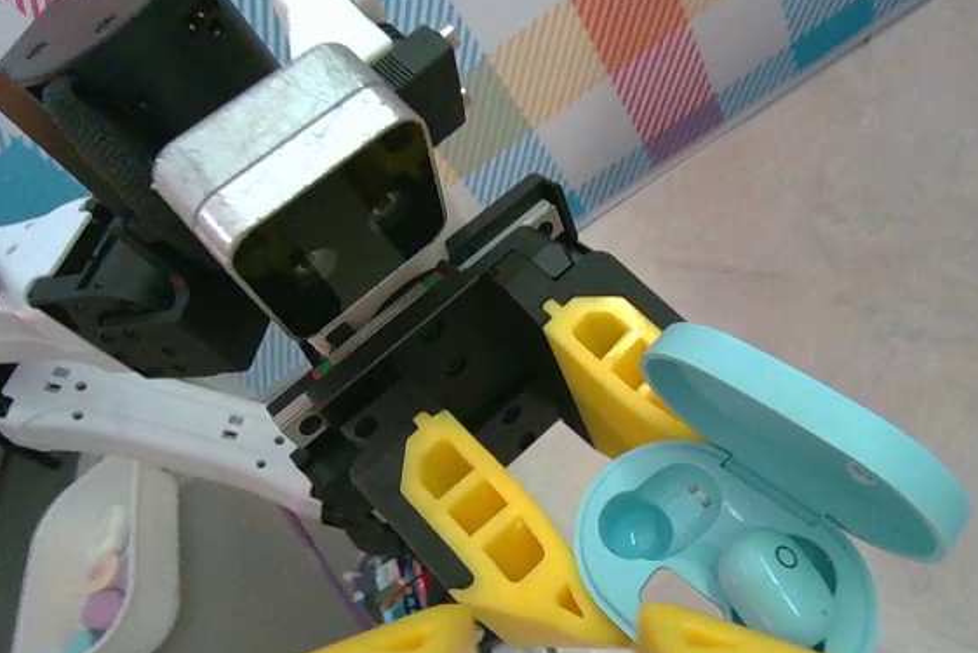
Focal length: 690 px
Horizontal side of the light blue earbud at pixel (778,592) where the fingertips appear: left
As seen in the photo, from the case at pixel (836,488) the gripper is off to the left.
Vertical direction in the photo, the light blue earbud to the case at pixel (836,488): up.
